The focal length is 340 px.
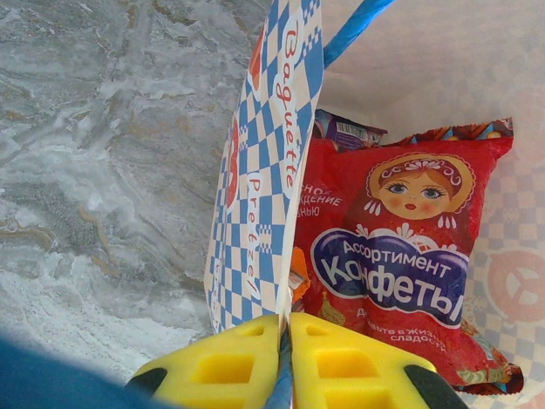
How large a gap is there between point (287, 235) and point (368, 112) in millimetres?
311

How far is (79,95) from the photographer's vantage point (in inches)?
12.35

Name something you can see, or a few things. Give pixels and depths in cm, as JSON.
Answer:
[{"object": "purple-white packet", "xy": [343, 129], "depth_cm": 35.6}, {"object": "large red packet", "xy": [404, 255], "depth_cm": 22.3}]

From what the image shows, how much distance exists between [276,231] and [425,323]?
0.575ft

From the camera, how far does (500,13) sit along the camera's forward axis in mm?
193

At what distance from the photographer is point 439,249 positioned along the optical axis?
0.213 m

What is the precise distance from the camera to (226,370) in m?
0.071

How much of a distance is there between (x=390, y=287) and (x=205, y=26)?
30.9 centimetres

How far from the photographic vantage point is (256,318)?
8.5 centimetres

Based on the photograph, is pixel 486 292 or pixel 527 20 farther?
pixel 486 292

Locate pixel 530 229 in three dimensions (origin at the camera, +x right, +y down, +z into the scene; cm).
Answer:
(19.1, 1.9, 24.7)

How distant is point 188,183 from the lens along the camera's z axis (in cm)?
33.7

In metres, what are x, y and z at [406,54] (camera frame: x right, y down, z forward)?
(0.100, -0.112, 0.251)

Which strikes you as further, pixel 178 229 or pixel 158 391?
pixel 178 229

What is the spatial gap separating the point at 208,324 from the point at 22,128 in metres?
0.243

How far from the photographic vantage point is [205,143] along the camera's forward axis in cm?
34.5

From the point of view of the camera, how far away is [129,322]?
12.29 inches

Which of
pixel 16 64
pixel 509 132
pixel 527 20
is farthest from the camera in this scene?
pixel 16 64
